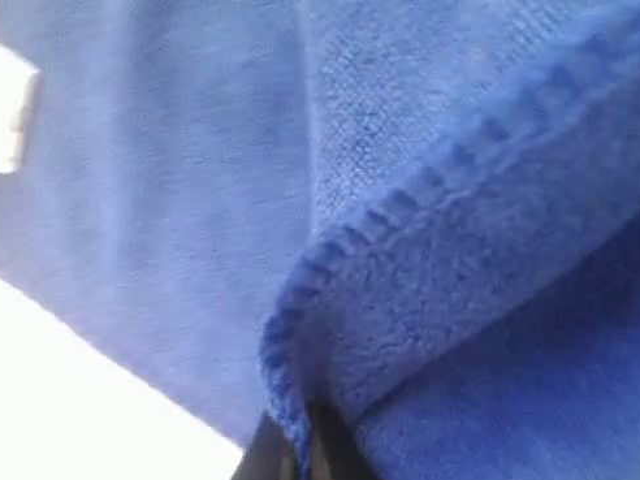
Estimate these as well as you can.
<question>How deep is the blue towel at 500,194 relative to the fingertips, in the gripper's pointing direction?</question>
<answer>It's 0.8 centimetres.</answer>
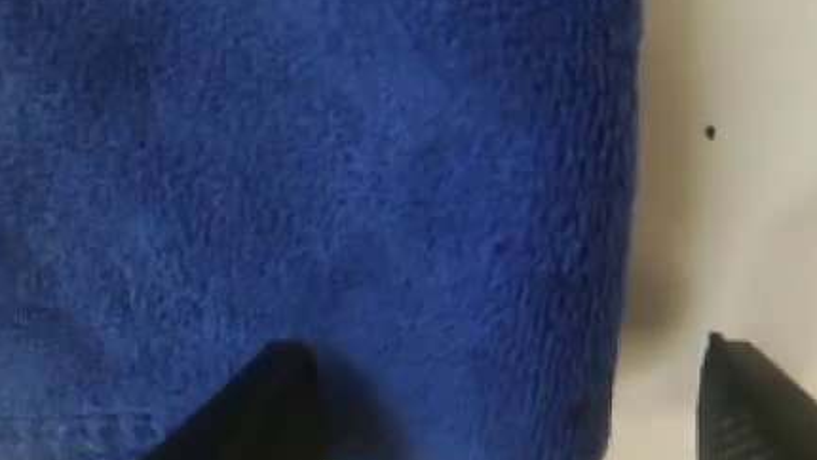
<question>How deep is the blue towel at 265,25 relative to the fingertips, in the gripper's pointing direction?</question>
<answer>It's 1.2 centimetres.</answer>
